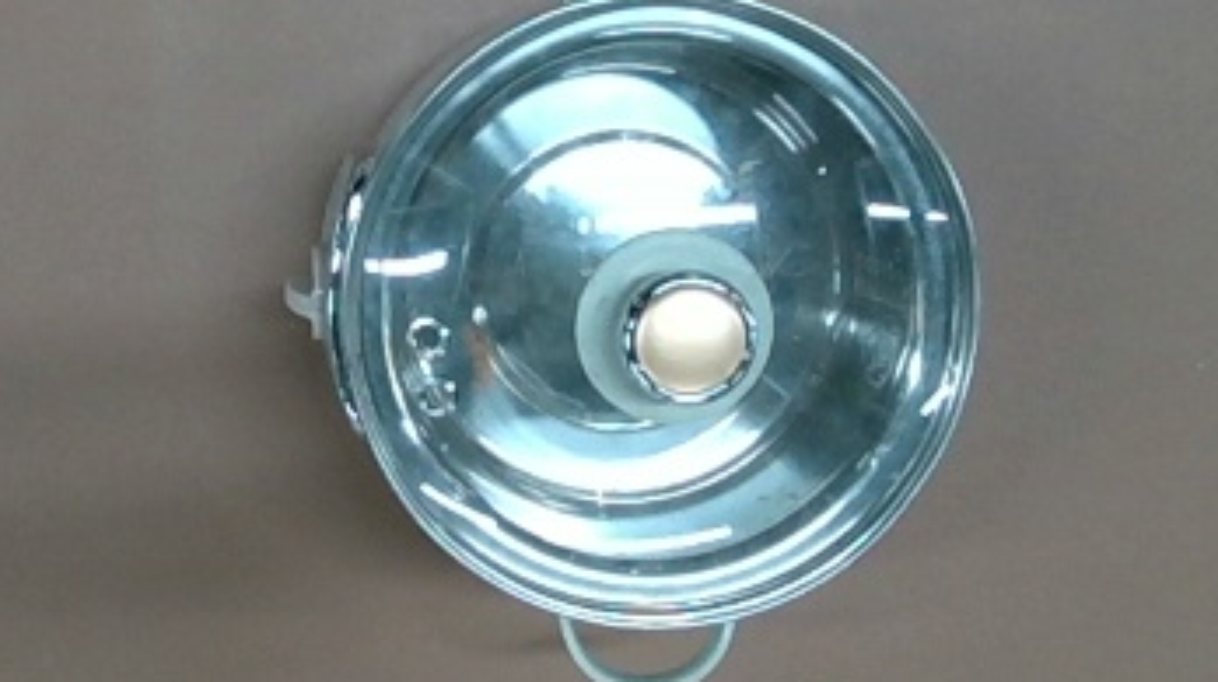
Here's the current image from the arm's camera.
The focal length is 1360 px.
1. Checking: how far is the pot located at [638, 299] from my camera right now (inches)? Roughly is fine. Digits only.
19
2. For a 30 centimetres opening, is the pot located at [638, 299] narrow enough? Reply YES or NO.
YES
